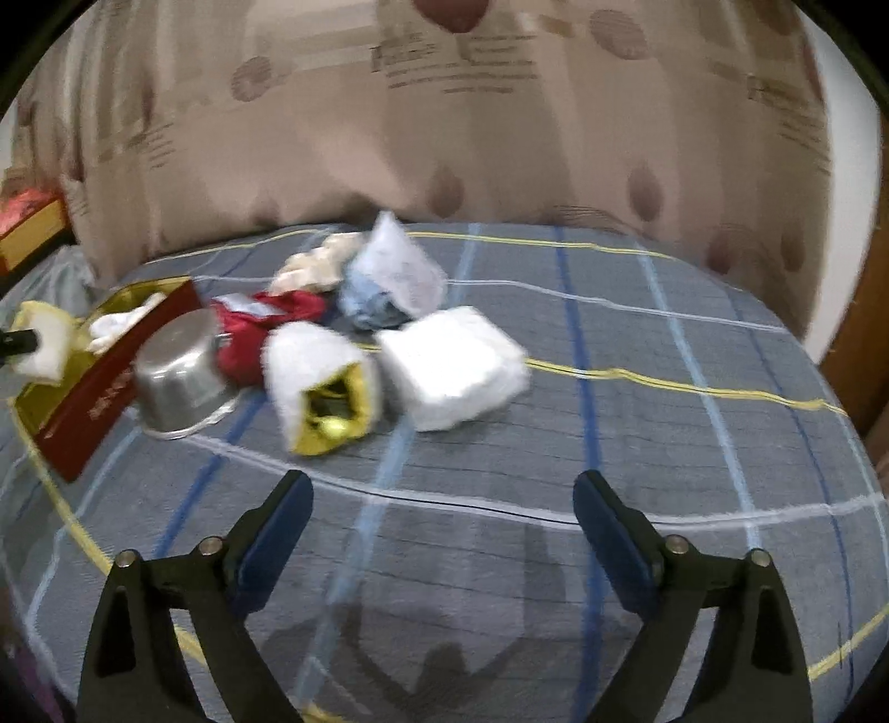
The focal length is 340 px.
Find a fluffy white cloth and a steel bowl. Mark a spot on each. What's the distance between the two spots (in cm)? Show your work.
Fluffy white cloth: pixel (452, 367), depth ≈ 15.9 cm
Steel bowl: pixel (183, 392), depth ≈ 18.2 cm
Offset in the image plane ≈ 17.9 cm
Depth offset = 18.2 - 15.9 = 2.3 cm
Total distance = sqrt(offset in the image plane^2 + depth offset^2) = sqrt(17.9^2 + 2.3^2) = 18.0 cm
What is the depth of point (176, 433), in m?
0.182
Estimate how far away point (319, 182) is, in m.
0.404
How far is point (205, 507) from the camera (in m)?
0.143
